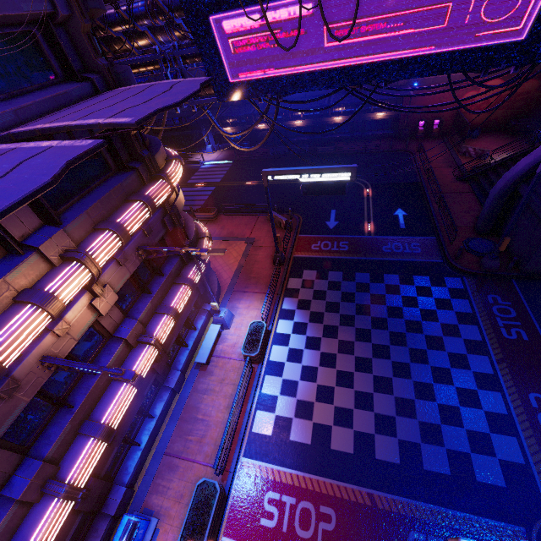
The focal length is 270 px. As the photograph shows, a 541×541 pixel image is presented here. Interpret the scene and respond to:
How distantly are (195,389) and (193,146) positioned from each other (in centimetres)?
3758

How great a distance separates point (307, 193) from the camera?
1603 cm

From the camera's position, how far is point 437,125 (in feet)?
104

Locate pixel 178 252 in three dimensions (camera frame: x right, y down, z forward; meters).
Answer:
(-3.66, -0.73, 10.80)

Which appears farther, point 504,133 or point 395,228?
point 504,133

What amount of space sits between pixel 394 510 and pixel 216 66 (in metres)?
20.3

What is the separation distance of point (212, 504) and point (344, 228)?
63.9ft

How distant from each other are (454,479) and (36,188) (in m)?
15.4

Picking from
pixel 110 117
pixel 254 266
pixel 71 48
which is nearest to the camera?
pixel 110 117

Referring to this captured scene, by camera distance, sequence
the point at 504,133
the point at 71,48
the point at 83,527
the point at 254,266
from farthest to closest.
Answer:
the point at 504,133 > the point at 254,266 > the point at 83,527 > the point at 71,48

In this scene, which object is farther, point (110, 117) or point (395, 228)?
point (395, 228)

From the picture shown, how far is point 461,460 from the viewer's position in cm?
1088

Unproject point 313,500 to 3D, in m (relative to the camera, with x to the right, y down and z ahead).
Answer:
(1.69, 9.09, 10.68)

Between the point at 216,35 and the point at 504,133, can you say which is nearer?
the point at 216,35

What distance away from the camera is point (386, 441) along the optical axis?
11.7m

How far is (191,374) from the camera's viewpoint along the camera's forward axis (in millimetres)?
15102

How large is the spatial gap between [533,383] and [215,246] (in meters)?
21.4

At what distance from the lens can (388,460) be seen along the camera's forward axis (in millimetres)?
11234

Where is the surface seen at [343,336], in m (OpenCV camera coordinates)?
(4.21, 3.82, 15.59)

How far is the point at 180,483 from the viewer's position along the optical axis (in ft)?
38.0

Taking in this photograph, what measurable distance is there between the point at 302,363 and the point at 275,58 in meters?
15.0

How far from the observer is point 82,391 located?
938 cm

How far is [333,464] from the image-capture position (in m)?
11.4
